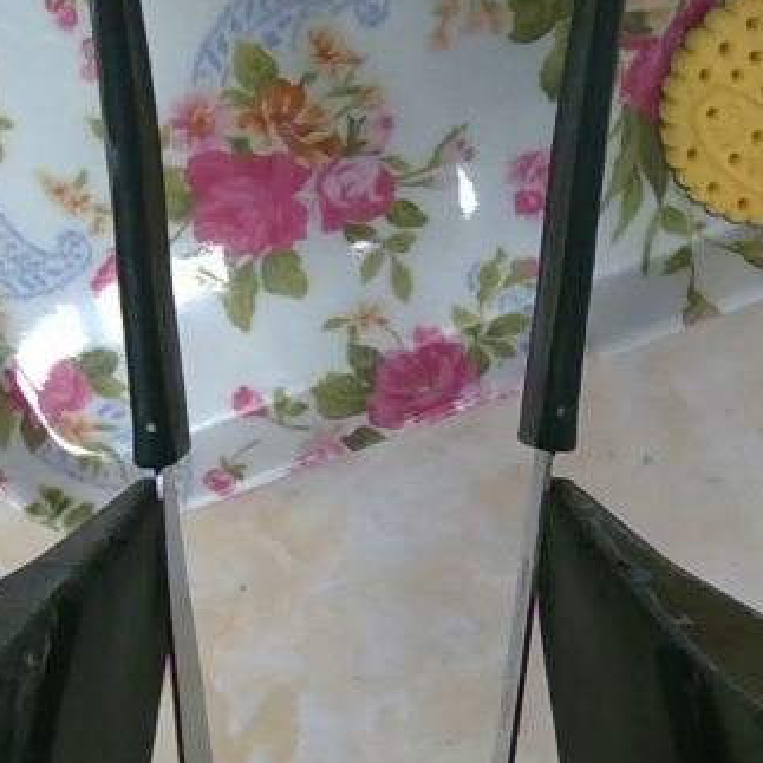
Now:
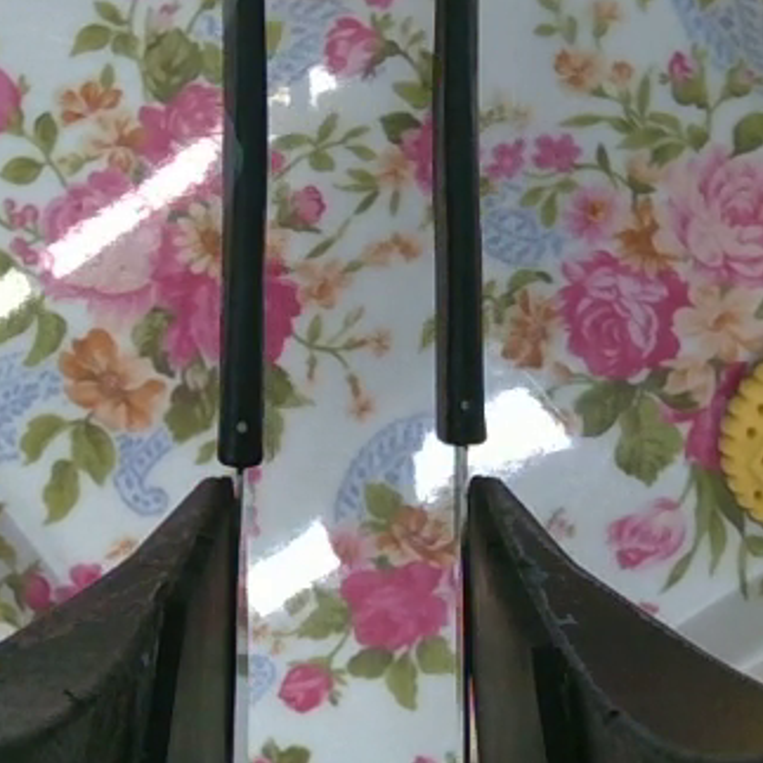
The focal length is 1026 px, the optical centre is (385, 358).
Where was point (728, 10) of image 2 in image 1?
out of view
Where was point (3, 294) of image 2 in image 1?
out of view
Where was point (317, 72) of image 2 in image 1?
out of view
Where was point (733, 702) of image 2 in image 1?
on the gripper
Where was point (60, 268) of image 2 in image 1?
out of view
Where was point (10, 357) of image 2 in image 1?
out of view
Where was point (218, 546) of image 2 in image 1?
on the gripper
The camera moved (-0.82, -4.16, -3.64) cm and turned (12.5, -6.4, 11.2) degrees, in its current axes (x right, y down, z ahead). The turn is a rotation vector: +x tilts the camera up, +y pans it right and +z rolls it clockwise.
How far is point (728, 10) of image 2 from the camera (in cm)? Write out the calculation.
In image 1: out of view, so can't triangulate
Depth by eye ≈ 21.3 cm
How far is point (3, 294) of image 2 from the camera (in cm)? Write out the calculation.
In image 1: out of view, so can't triangulate
Depth by eye ≈ 22.8 cm
